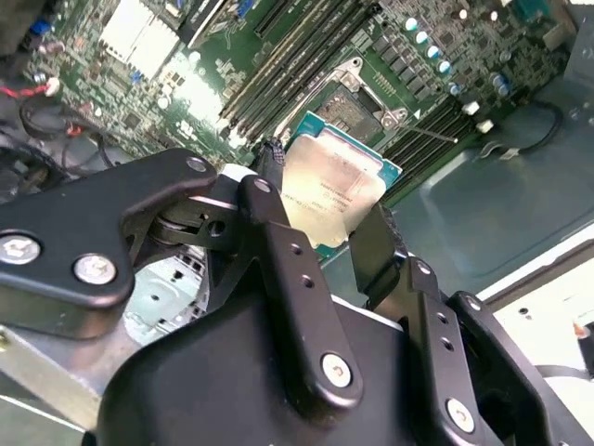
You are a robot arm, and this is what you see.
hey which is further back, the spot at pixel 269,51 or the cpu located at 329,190 The spot at pixel 269,51.
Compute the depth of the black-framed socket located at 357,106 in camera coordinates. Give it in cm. 30 cm.
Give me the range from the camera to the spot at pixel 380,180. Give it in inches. 6 in.
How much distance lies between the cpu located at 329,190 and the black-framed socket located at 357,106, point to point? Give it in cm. 17 cm.
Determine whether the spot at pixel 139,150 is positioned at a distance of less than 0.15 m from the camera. No.
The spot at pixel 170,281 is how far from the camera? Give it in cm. 30 cm.
